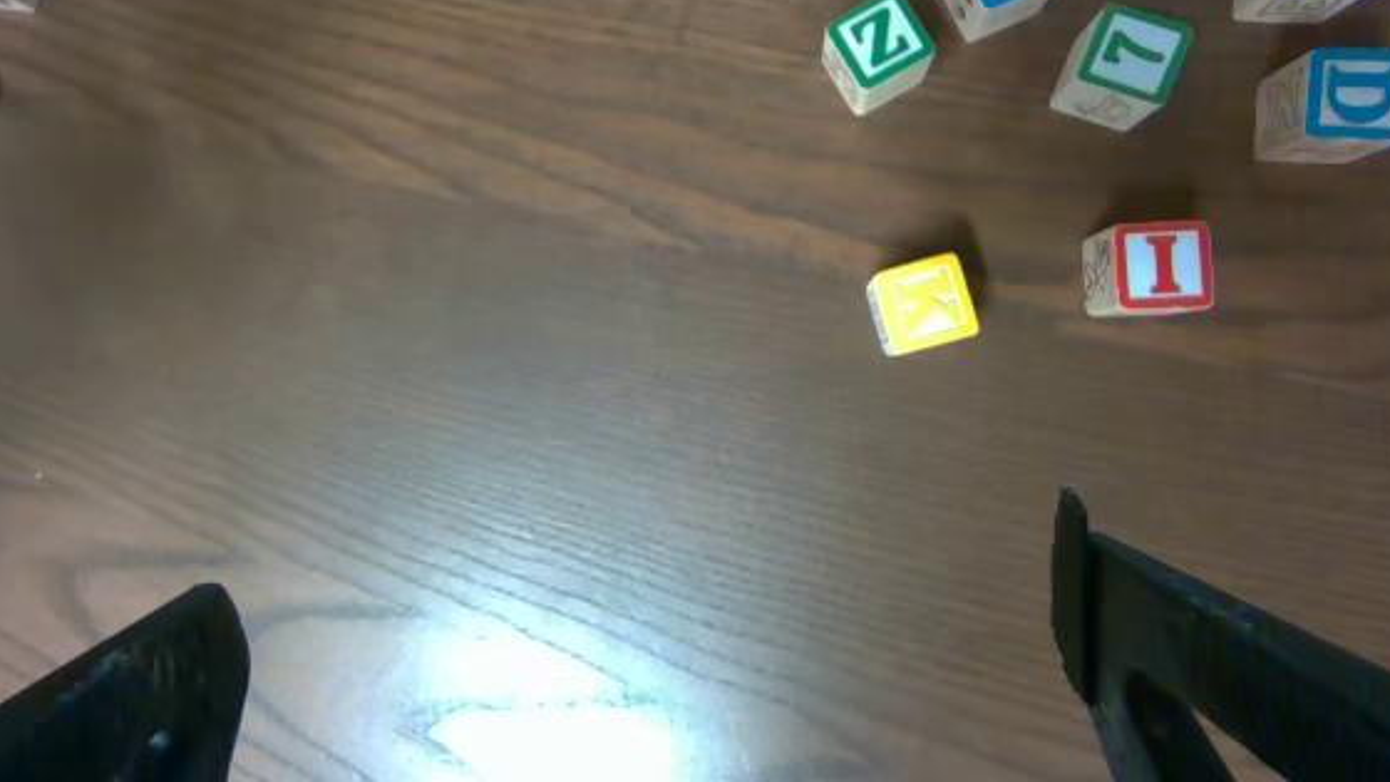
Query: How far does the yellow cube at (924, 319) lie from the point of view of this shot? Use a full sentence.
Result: The estimated depth of the yellow cube at (924, 319) from the camera is 0.289 meters.
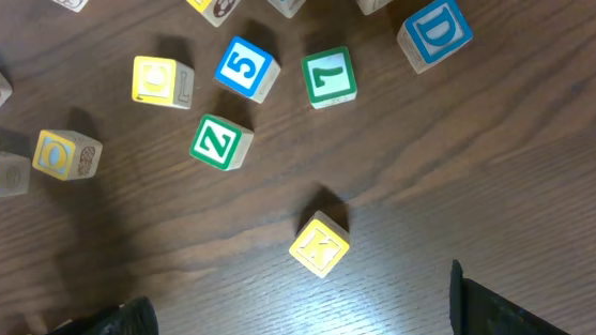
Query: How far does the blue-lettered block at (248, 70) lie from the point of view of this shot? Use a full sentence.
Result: The estimated depth of the blue-lettered block at (248, 70) from the camera is 0.224 meters.
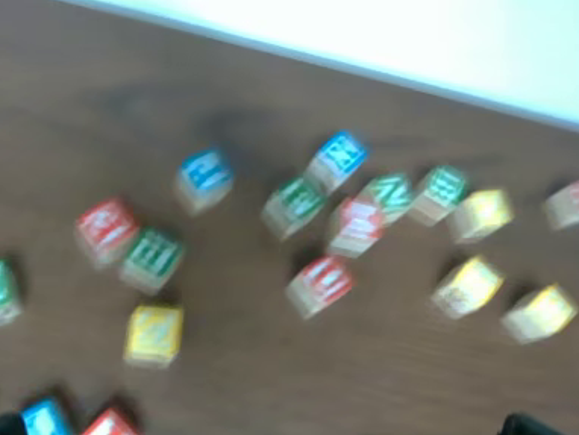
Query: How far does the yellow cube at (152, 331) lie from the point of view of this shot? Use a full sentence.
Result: The estimated depth of the yellow cube at (152, 331) from the camera is 0.320 meters.
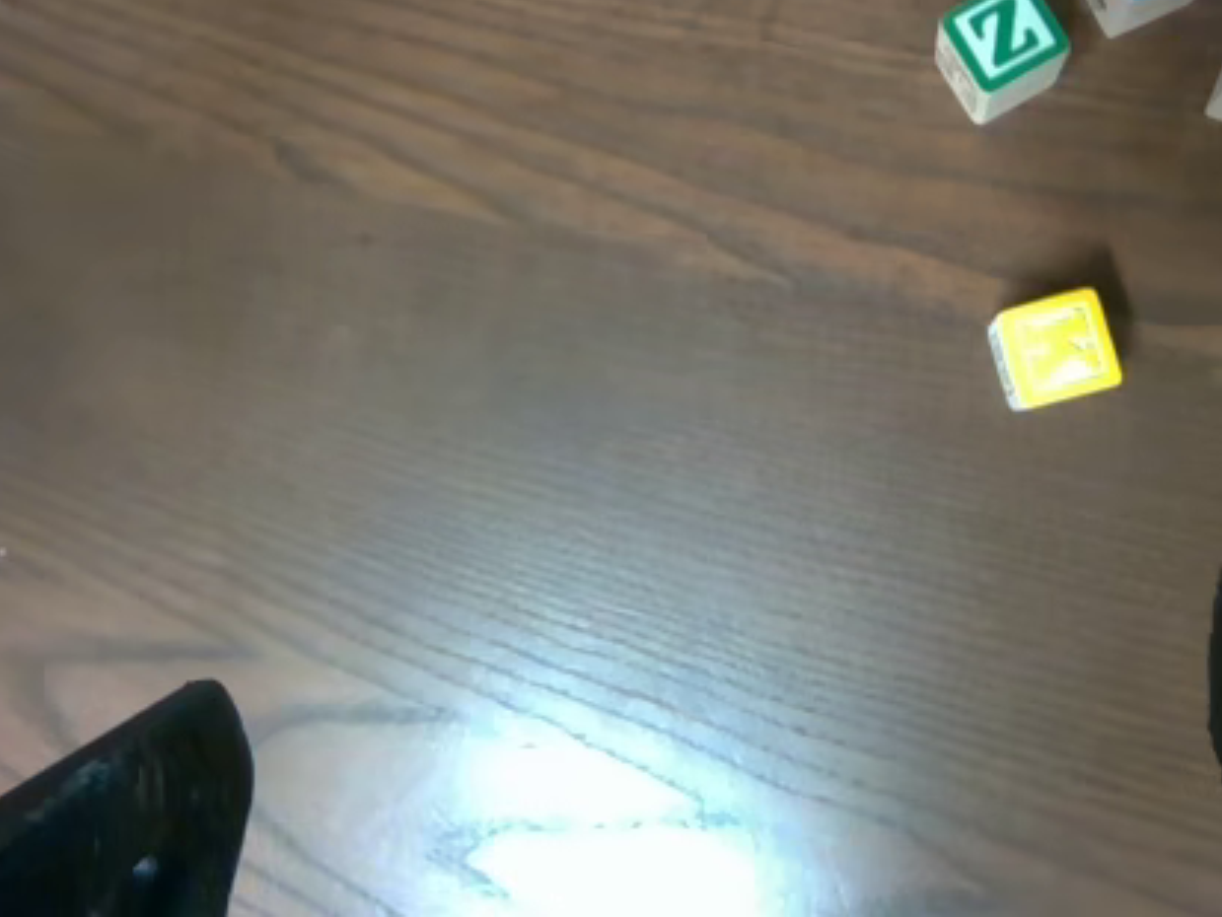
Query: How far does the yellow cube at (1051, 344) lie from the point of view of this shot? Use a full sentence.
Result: The estimated depth of the yellow cube at (1051, 344) from the camera is 0.287 meters.
